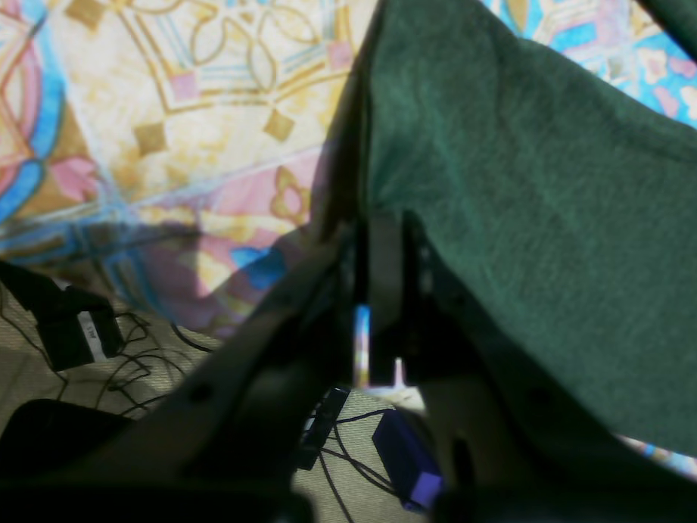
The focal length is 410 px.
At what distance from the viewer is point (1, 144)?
0.362 feet

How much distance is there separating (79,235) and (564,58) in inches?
6.19

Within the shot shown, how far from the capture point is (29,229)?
114 millimetres

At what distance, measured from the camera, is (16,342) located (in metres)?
0.79

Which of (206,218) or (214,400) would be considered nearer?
(214,400)

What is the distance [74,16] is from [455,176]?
110 millimetres

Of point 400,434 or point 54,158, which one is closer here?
point 54,158

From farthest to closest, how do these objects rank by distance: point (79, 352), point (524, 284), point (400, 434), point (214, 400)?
point (79, 352)
point (400, 434)
point (524, 284)
point (214, 400)

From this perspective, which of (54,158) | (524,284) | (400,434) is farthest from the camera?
(400,434)

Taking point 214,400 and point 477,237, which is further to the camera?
point 477,237

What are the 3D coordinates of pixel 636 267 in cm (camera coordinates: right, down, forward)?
(10.7, 0.2, 14.4)

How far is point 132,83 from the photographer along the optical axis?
4.48 inches

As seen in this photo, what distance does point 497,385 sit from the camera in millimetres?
63

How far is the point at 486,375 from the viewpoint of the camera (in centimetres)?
6.6

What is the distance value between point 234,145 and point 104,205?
0.125ft

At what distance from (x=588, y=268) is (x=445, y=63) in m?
0.09

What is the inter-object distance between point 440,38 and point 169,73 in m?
0.08

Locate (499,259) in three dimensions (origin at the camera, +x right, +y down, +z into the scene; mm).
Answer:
(50, -1, 131)

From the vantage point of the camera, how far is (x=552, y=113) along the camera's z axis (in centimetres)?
13.1

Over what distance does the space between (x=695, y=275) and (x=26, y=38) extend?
229mm

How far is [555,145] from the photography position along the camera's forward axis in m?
0.13

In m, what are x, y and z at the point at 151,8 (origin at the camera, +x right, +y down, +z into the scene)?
(-0.051, -0.066, 0.112)

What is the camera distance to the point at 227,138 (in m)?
0.12
